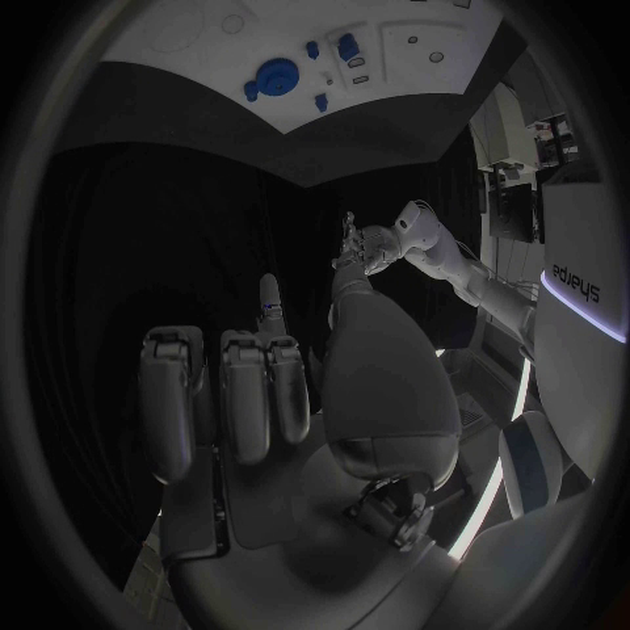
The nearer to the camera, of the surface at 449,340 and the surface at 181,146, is the surface at 181,146.
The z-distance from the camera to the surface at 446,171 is 0.976 metres.
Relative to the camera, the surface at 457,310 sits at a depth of 1.168 metres.
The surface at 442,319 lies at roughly 1.219 metres from the camera.
